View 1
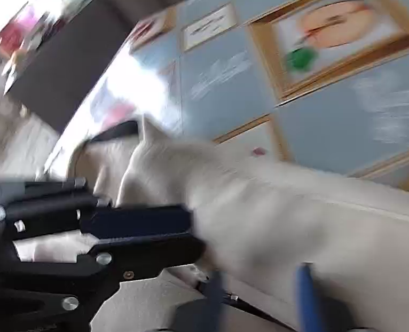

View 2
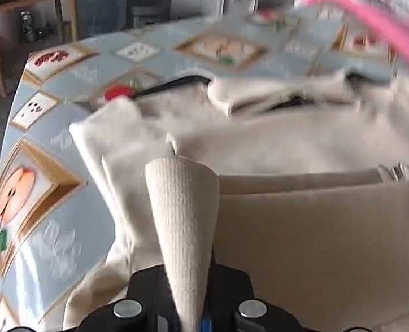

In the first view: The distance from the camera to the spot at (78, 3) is 1.24 m.
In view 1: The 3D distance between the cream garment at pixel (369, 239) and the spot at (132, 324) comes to 0.13 m.
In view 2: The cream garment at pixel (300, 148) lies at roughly 0.37 m from the camera.
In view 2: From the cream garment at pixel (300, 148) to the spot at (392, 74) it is 0.31 m.
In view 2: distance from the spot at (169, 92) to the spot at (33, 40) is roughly 1.62 m
